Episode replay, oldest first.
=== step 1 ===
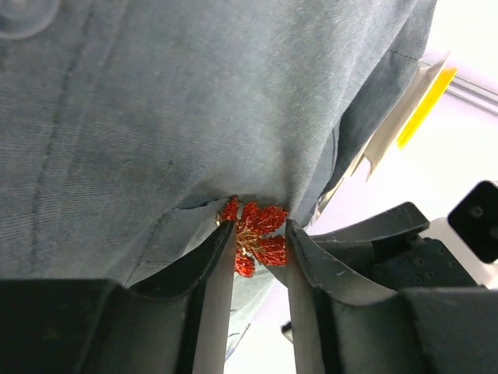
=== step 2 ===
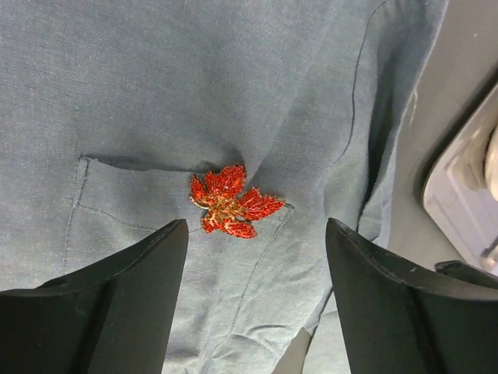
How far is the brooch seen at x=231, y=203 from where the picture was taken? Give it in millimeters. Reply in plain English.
Looking through the camera, the brooch seen at x=231, y=203 is about 154 mm away.

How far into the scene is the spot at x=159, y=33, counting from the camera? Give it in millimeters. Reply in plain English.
The range from the camera to the spot at x=159, y=33 is 114 mm.

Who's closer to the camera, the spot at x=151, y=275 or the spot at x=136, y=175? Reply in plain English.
Of the spot at x=151, y=275 and the spot at x=136, y=175, the shallower in depth is the spot at x=151, y=275.

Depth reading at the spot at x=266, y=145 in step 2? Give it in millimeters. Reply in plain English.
Looking through the camera, the spot at x=266, y=145 in step 2 is about 150 mm away.

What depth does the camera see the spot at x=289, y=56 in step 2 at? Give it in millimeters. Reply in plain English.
The depth of the spot at x=289, y=56 in step 2 is 137 mm.

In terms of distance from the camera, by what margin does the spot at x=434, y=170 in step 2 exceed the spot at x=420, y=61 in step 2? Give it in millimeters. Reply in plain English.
The spot at x=434, y=170 in step 2 is more remote from the camera than the spot at x=420, y=61 in step 2 by 107 mm.

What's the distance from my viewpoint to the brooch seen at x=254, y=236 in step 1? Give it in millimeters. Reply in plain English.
Looking through the camera, the brooch seen at x=254, y=236 in step 1 is about 154 mm away.

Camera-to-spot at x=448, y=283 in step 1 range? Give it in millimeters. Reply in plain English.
Seen from the camera, the spot at x=448, y=283 in step 1 lies at a depth of 186 mm.

